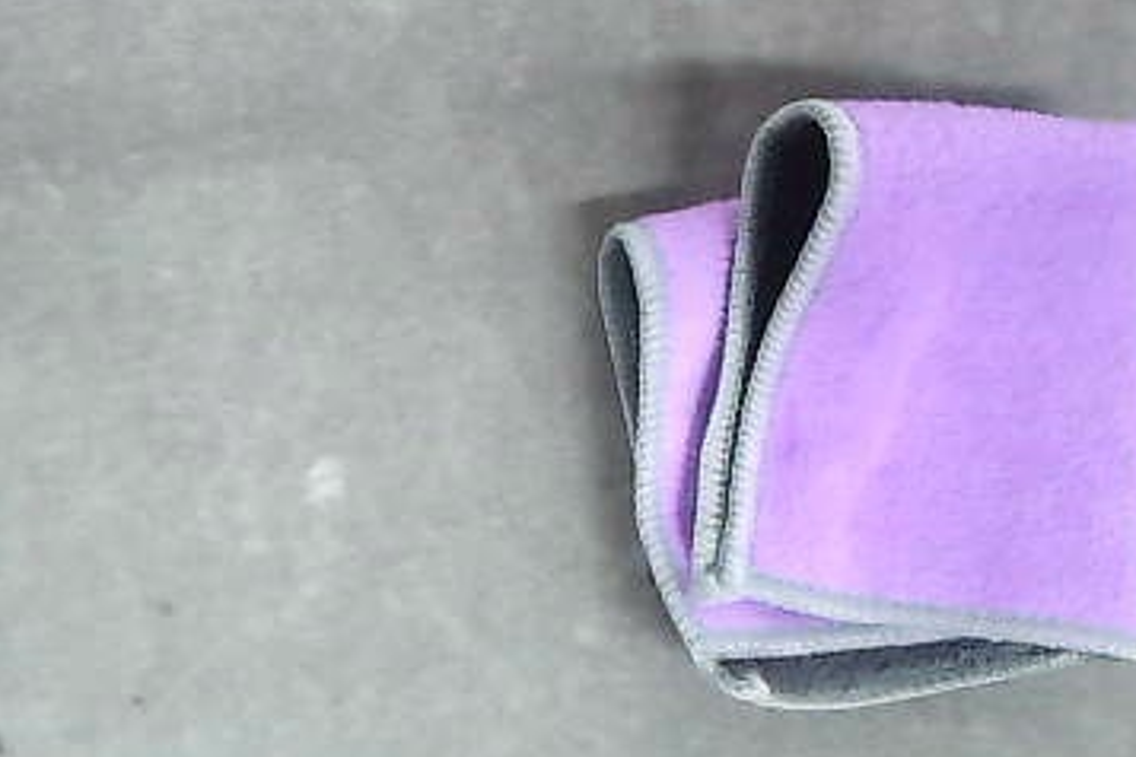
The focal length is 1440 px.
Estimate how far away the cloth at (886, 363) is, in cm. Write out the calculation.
True size ≈ 13.5 cm
Endpoints: (886, 103), (886, 698)
Apparent size = 698 - 103 = 595 px
Depth = focal length · true size / apparent size = 1440 · 13.5 / 595 = 32.7 cm
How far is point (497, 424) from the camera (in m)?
0.33
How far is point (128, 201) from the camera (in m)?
0.30
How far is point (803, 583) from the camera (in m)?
0.32
